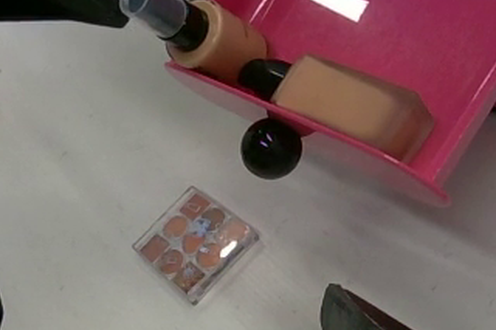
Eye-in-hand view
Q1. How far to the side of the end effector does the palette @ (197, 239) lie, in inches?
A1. right by 0.5 in

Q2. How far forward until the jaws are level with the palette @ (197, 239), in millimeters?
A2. 187 mm

